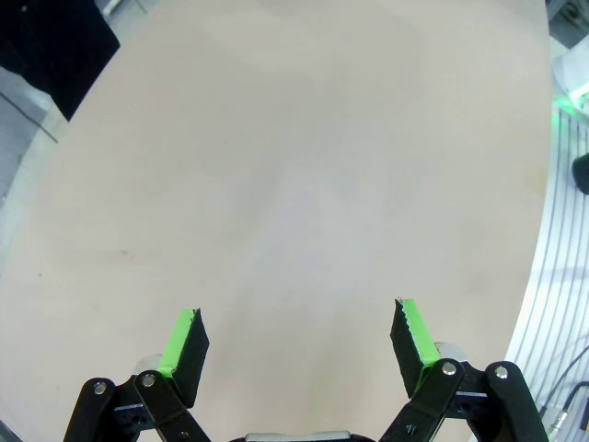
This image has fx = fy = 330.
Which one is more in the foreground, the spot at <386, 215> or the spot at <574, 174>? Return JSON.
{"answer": "spot at <386, 215>"}
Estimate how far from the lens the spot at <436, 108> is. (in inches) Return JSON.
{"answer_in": 14.4}
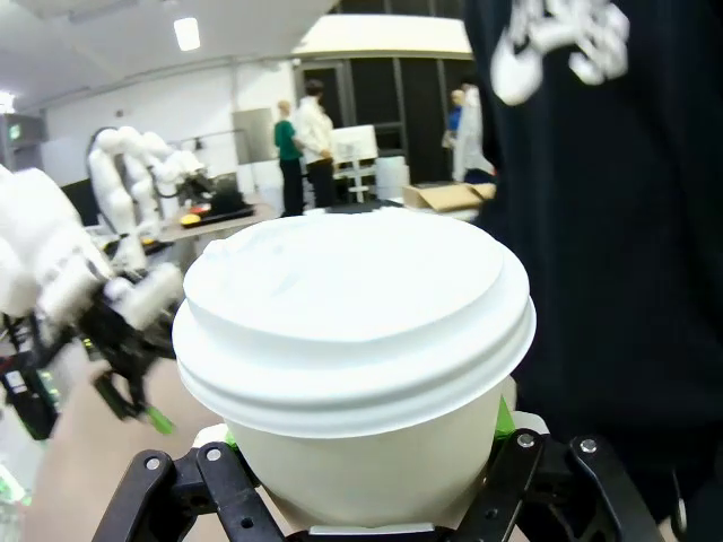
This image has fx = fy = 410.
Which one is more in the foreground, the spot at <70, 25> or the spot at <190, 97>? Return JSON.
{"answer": "spot at <70, 25>"}
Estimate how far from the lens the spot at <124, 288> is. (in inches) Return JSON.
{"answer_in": 14.6}
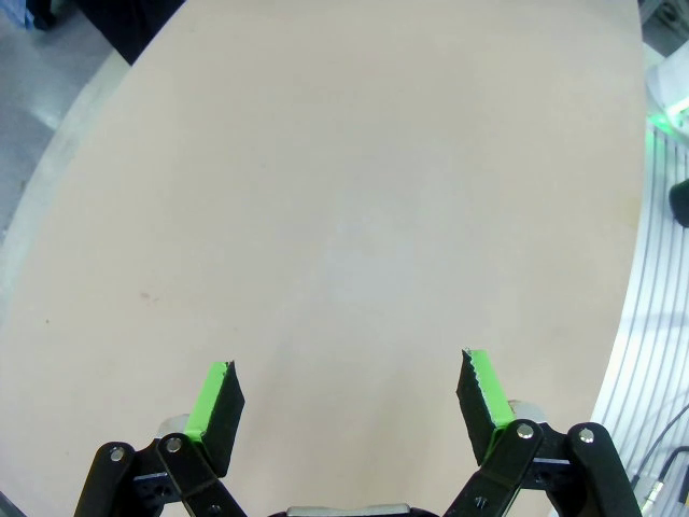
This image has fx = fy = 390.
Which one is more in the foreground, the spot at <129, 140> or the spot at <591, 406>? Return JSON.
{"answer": "spot at <591, 406>"}
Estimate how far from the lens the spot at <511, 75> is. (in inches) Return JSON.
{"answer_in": 15.0}
